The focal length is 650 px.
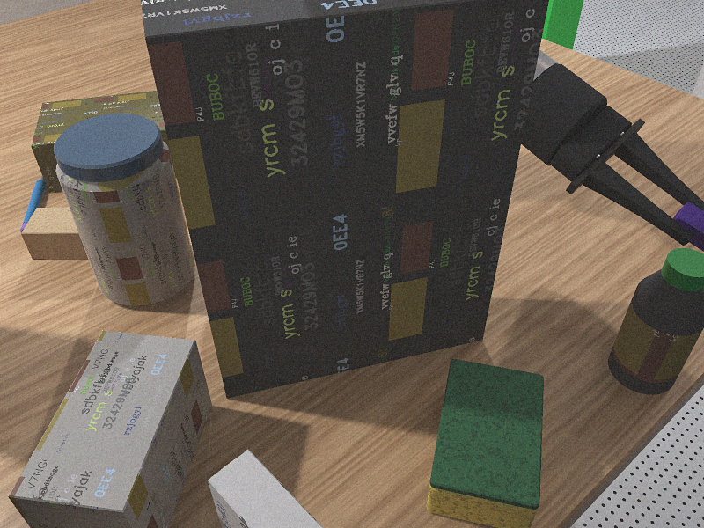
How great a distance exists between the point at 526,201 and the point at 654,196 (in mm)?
137

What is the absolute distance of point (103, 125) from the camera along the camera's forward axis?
515mm

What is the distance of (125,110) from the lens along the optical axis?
27.95 inches

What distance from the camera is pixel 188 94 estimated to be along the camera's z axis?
0.330 meters

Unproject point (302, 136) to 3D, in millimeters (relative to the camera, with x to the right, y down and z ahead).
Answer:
(-28, -72, 365)

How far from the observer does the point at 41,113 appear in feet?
2.314

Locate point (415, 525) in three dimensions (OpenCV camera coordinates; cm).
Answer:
(4.2, 17.1, 42.2)

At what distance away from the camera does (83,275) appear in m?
0.602

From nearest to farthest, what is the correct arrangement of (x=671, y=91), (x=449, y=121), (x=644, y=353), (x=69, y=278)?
(x=449, y=121) → (x=644, y=353) → (x=69, y=278) → (x=671, y=91)

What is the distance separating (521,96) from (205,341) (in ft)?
1.042

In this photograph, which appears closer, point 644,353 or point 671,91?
point 644,353

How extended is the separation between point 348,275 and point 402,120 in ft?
0.392

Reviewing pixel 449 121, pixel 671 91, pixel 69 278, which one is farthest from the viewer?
pixel 671 91

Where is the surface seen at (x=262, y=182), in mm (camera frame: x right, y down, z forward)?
(-52, -47, 377)

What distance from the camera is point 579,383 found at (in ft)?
1.660

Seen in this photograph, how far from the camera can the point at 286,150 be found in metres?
0.368

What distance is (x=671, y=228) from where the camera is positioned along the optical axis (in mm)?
511

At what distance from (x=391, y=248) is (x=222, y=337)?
0.437 feet

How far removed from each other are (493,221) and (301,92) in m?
0.174

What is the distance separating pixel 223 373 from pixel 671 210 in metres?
0.485

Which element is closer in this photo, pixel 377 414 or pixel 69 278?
pixel 377 414

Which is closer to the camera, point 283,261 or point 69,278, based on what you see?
point 283,261

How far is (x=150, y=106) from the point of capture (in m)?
0.717
